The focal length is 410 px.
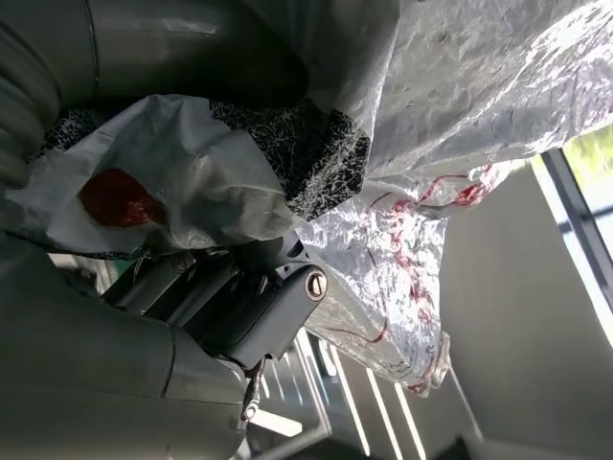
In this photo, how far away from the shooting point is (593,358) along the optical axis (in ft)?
7.762

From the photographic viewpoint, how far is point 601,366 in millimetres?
2348

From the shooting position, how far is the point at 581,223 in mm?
2577

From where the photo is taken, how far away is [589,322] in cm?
238.8

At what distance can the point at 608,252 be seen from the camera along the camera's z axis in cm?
247.8

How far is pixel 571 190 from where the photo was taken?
2625 millimetres

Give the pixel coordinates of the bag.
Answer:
[510, 86]
